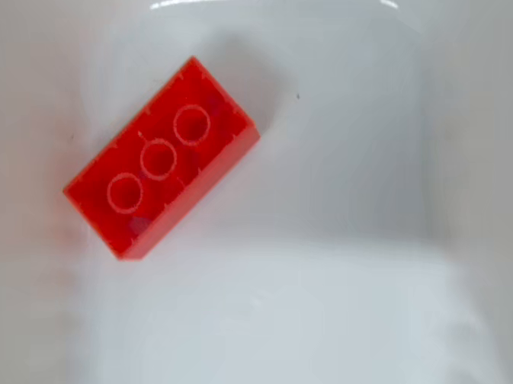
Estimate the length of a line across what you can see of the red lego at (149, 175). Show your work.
Physical size ≈ 6.3 cm
Opposite edges: (95, 231), (228, 95)
Size in the image = √((228 - 95)² + (231 - 95)²) = 190 px
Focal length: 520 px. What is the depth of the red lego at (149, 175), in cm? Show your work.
Depth = focal length · physical size / size in the image = 520 · 6.3 / 190 = 17.2 cm
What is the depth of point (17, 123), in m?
0.163
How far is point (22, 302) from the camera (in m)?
0.165
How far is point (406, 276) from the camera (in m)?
0.190
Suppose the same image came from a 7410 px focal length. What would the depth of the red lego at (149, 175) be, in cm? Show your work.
Depth = focal length · physical size / size in the image = 7410 · 6.3 / 190 = 245.7 cm
